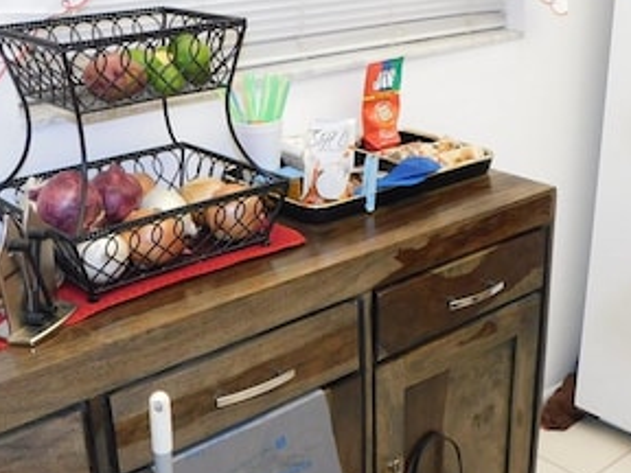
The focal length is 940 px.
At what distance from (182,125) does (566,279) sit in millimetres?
1318

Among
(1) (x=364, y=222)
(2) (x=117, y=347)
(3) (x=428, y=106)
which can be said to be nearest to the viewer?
(2) (x=117, y=347)

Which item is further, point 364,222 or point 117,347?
point 364,222

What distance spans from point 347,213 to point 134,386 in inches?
20.6

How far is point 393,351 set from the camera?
1600mm

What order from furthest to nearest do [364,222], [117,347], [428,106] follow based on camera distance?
[428,106], [364,222], [117,347]

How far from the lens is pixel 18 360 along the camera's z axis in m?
1.18

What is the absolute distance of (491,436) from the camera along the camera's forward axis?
6.23ft

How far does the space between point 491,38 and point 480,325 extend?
742 mm

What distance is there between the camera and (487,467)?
1919 mm

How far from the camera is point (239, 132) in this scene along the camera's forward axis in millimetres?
1652

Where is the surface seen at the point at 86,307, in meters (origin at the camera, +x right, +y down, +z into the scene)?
(-0.31, 0.10, 1.30)

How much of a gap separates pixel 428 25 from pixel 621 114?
0.52 metres

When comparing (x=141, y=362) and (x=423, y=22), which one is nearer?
(x=141, y=362)

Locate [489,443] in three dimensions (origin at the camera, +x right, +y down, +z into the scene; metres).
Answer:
(0.35, 0.42, 1.90)

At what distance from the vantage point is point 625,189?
229 cm

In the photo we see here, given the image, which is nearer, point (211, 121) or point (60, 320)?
point (60, 320)

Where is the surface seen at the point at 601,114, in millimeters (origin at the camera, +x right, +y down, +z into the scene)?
(759, -322, 2491)

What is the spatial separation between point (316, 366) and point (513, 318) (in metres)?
0.51

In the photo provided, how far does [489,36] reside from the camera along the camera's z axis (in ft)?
7.08

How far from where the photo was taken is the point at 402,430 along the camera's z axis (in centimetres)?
168

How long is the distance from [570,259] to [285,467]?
1.36 metres

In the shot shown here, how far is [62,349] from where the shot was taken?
3.95 ft
